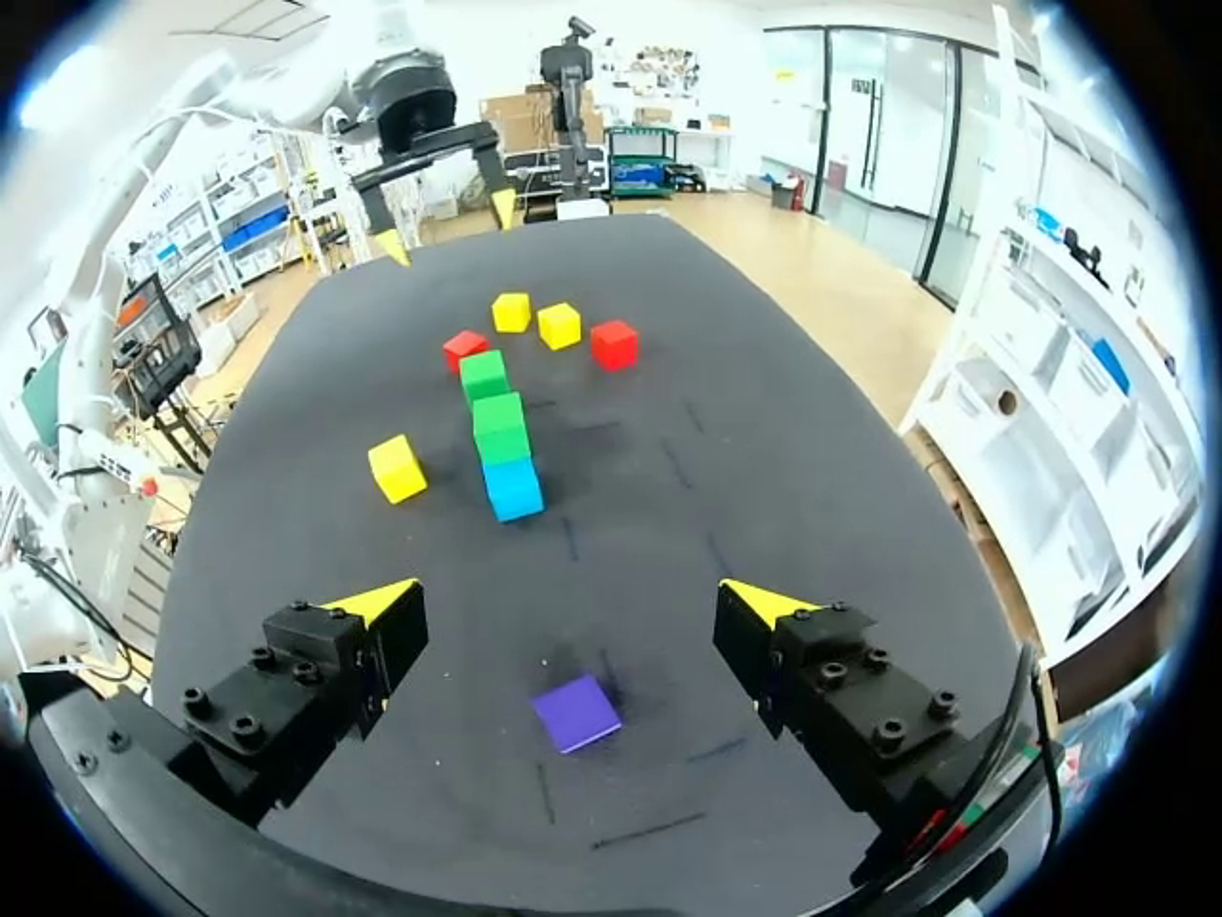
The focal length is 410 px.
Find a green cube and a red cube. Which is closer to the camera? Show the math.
Green cube: pixel (503, 440), depth: about 22.7 cm
Red cube: pixel (617, 342), depth: about 33.2 cm
Comparison: 22.7 < 33.2
Answer: green cube
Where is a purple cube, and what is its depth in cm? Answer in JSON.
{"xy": [575, 711], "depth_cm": 14.8}
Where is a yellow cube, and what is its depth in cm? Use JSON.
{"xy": [392, 459], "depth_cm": 25.2}
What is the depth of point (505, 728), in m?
0.166
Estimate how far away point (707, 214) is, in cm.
310.3
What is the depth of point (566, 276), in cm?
49.0
